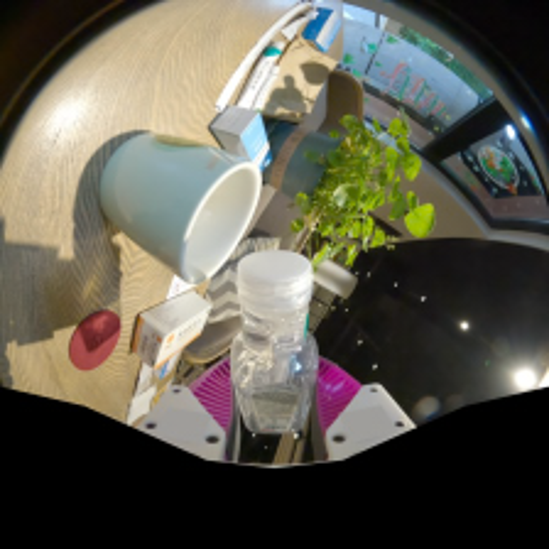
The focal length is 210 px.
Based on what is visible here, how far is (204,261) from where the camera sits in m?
0.153

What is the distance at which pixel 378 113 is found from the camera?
3.583 ft

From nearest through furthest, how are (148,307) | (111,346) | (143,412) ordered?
(111,346) < (148,307) < (143,412)

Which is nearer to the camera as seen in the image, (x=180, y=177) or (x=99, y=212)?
(x=180, y=177)

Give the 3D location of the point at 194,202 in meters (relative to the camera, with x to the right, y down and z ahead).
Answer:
(-0.036, -0.032, 0.087)

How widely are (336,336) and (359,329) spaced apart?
974 millimetres

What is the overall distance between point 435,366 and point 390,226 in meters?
2.418

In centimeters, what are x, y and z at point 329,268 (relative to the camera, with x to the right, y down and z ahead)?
(133.3, -13.4, 512.0)

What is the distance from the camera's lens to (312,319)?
21.173 ft

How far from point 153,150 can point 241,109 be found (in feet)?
0.431

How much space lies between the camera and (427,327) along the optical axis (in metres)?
2.386

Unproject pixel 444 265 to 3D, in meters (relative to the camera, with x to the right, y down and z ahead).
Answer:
(2.437, -0.113, 2.341)

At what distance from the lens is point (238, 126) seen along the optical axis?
0.174 meters

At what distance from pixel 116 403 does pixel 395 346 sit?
360.7cm

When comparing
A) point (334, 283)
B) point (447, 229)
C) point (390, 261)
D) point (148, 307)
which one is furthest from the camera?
point (334, 283)

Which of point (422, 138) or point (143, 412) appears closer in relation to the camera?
point (143, 412)

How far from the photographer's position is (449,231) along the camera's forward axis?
1.818 meters

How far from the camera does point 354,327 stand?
4541 mm

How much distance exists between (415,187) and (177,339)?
7.053 feet

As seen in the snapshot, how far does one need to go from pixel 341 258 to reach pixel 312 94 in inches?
241.57

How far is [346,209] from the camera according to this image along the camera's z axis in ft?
0.926

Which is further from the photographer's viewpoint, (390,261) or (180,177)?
(390,261)

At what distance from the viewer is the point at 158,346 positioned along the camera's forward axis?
0.241 m
